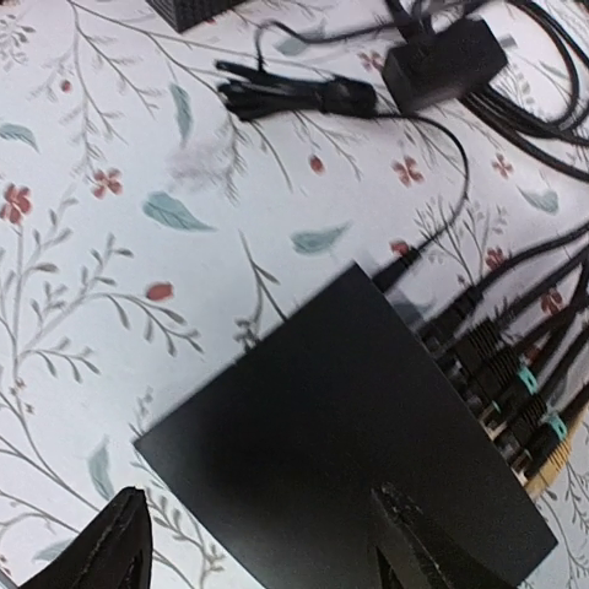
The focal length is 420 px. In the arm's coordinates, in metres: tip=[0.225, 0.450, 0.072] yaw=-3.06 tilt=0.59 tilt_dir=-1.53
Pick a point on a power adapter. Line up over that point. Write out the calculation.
Power adapter: at (430, 70)
Where the gripper would land: (255, 466)
Offset right in the image ~ 0.073 m
Offset up in the image ~ 0.145 m
Image right, in the arm's axes = (cos(yaw), sin(yaw)) = (cos(-3.06), sin(-3.06)) = (-0.997, -0.082)
Image up, in the arm's axes = (-sin(yaw), cos(yaw)) = (0.082, -0.997)
Move = offset right * image right + offset up * image up = 0.073 * (-0.997, -0.082) + 0.145 * (0.082, -0.997) = (-0.061, -0.151) m
New position = tip + move = (0.225, 0.450) + (-0.061, -0.151) = (0.164, 0.299) m
Length of the move = sqrt((-0.061)**2 + (-0.151)**2) = 0.163 m
Lined up before the move (within 0.02 m)? 0.163 >= 0.02, so no
